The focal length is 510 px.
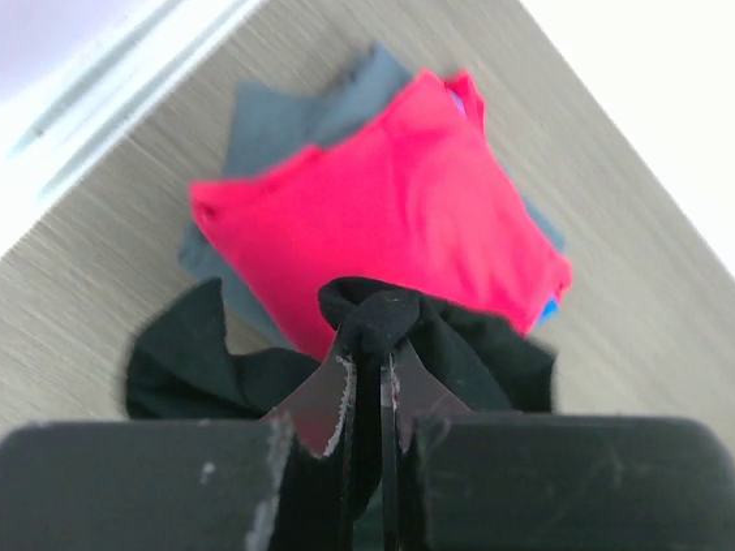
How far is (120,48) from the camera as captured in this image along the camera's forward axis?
36.0 cm

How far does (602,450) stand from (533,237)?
37.5 centimetres

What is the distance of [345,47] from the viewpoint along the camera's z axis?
0.416 metres

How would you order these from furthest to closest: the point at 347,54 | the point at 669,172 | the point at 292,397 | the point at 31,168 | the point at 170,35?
1. the point at 669,172
2. the point at 347,54
3. the point at 170,35
4. the point at 31,168
5. the point at 292,397

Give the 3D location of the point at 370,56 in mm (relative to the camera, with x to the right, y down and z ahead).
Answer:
(3, -160, 372)

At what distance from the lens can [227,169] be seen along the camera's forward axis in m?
0.381

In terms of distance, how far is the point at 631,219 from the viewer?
52.9 centimetres

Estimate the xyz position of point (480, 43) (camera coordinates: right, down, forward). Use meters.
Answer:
(0.103, -0.212, 0.461)

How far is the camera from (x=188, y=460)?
0.107ft

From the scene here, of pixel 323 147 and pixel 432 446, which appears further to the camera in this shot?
pixel 323 147

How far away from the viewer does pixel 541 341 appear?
1.607 feet

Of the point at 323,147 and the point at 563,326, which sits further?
the point at 563,326

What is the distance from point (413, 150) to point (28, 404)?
308mm

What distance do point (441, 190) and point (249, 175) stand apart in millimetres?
142

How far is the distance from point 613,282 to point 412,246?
29.3 cm

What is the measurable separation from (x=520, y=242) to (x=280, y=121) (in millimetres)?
202

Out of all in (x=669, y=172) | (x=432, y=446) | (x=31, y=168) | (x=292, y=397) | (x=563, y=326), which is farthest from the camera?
(x=669, y=172)

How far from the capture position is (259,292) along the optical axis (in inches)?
13.15

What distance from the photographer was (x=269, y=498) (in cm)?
3.1

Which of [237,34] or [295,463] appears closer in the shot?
[295,463]

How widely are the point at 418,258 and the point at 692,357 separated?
0.419 m

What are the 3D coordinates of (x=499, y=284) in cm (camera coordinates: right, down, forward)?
(9.7, 0.7, 37.2)

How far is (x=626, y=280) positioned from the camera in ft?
1.731
